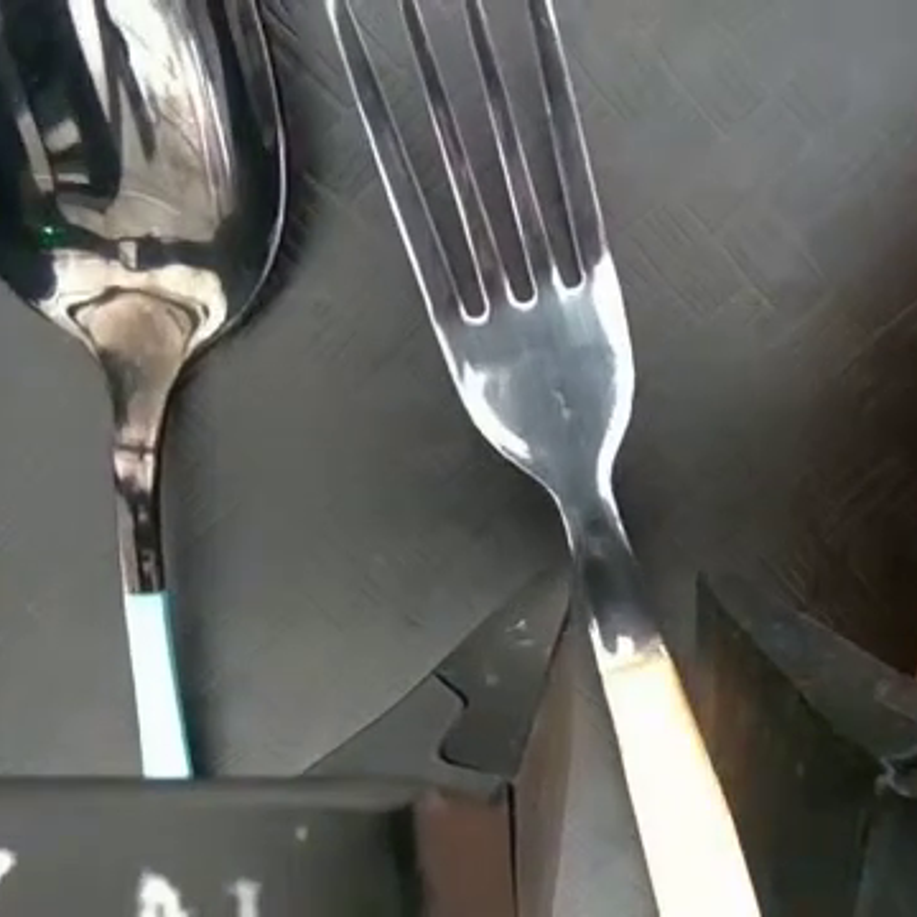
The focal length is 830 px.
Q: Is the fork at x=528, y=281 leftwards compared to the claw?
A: yes
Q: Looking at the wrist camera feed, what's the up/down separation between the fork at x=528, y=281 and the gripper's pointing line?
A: 4.1 centimetres up
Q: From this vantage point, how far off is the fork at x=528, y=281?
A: 10.6 centimetres
